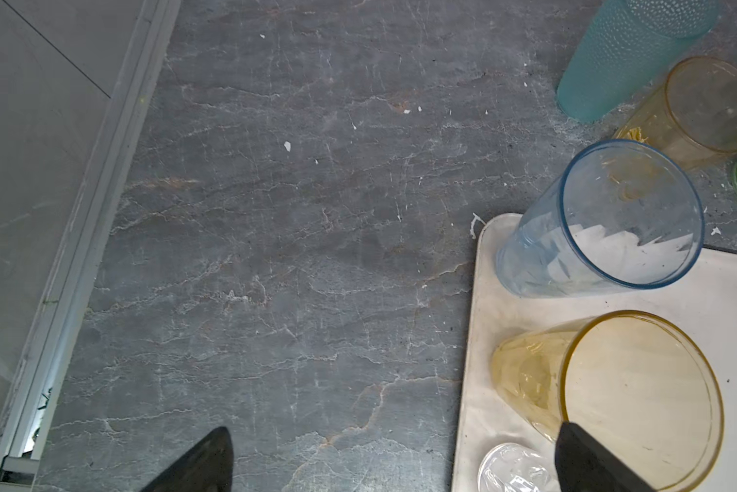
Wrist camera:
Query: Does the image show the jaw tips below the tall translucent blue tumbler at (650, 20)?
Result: Yes.
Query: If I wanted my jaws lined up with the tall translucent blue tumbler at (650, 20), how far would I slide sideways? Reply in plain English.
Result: From here, 19.8 centimeters to the right.
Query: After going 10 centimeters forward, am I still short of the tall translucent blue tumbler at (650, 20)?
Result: yes
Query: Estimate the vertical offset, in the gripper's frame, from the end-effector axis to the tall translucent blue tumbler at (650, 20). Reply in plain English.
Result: I'd say 13.1 centimeters up.
